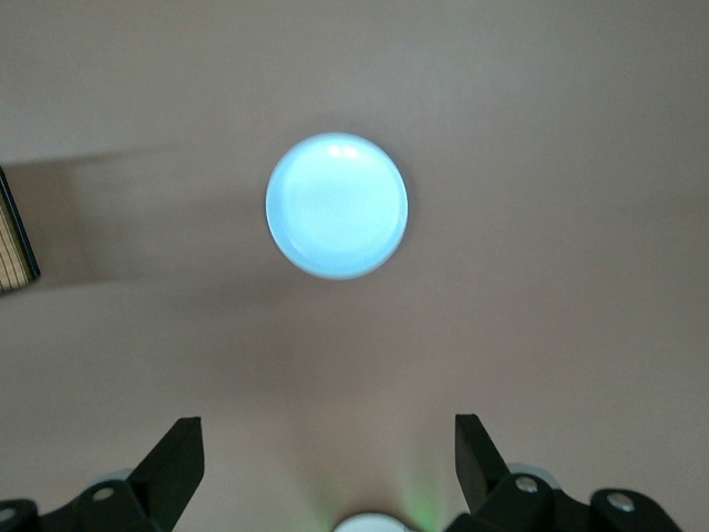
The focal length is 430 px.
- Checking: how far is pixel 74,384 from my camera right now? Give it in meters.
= 0.652
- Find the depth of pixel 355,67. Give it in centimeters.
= 53.0
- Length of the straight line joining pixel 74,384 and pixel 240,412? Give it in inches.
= 10.1
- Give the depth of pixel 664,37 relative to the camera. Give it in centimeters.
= 52.3
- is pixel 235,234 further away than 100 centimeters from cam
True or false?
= False
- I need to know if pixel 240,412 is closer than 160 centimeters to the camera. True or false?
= True
